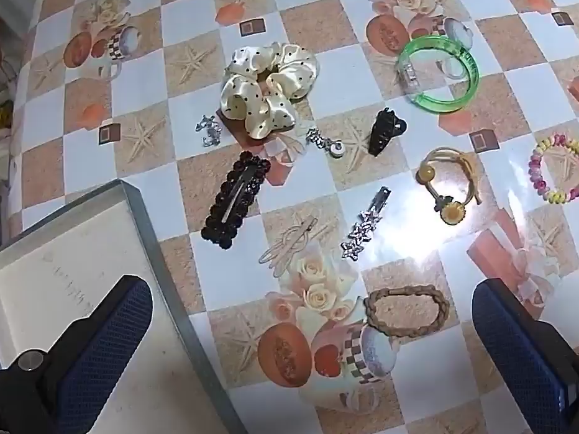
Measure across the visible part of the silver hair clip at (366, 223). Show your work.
True size: about 6.6 cm
Edge pixels: (345, 258), (388, 189)
Apparent size = sqrt((388 - 345)^2 + (258 - 189)^2) = 81 px
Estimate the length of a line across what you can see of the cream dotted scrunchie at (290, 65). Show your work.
True size: about 6.4 cm
Edge pixels: (227, 69), (294, 100)
Apparent size = sqrt((294 - 227)^2 + (100 - 69)^2) = 74 px
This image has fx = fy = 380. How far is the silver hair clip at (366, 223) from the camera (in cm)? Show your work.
Distance from the camera = focal length * true size / apparent size = 380 * 6.6 / 81 = 31.0 cm
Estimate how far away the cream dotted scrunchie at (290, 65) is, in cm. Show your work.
Distance from the camera = focal length * true size / apparent size = 380 * 6.4 / 74 = 32.9 cm
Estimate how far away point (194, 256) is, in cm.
30.3
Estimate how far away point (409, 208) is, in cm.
30.4
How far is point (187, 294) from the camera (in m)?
0.293
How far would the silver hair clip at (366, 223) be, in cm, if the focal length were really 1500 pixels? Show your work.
Distance from the camera = focal length * true size / apparent size = 1500 * 6.6 / 81 = 122.2 cm
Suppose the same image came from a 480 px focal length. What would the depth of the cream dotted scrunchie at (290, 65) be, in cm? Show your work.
Distance from the camera = focal length * true size / apparent size = 480 * 6.4 / 74 = 41.5 cm
